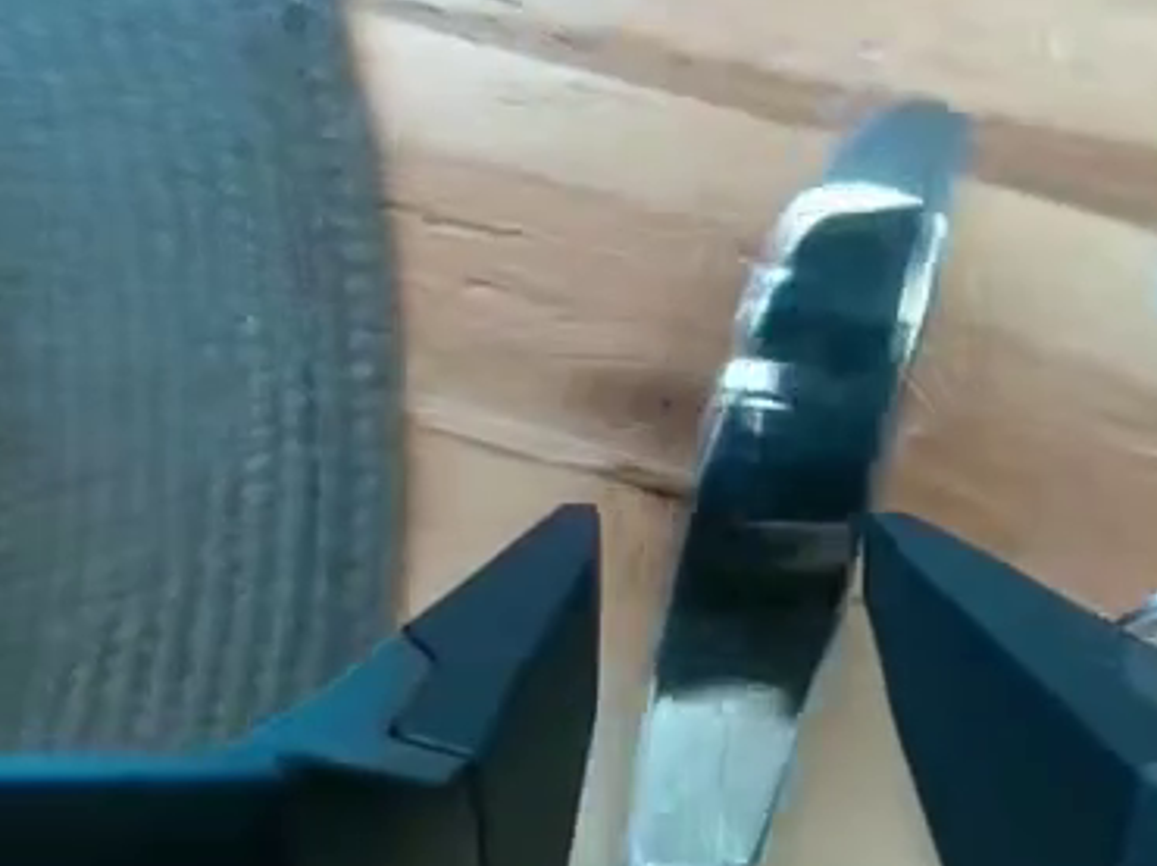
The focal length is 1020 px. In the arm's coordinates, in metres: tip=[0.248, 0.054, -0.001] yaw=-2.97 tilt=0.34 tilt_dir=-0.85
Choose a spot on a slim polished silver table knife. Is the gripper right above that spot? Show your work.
Slim polished silver table knife: pixel (839, 292)
Going straight down, the gripper lands at: (752, 542)
Gap right in the image ≈ 0.010 m
Gap up in the image ≈ 0.028 m
Image right, in the arm's axes = (cos(yaw), sin(yaw)) = (cos(-2.97), sin(-2.97)) = (-0.985, -0.171)
Image up, in the arm's axes = (-sin(yaw), cos(yaw)) = (0.171, -0.985)
Move = gap right × image right + gap up × image up = 0.010 × (-0.985, -0.171) + 0.028 × (0.171, -0.985) = (-0.005, -0.029) m
Goal = tip + move = (0.248, 0.054) + (-0.005, -0.029) = (0.243, 0.025) m
Distance to move = √((-0.005)² + (-0.029)²) = 0.029 m
Lined up (within 0.02 m)? 0.029 ≥ 0.02, so no
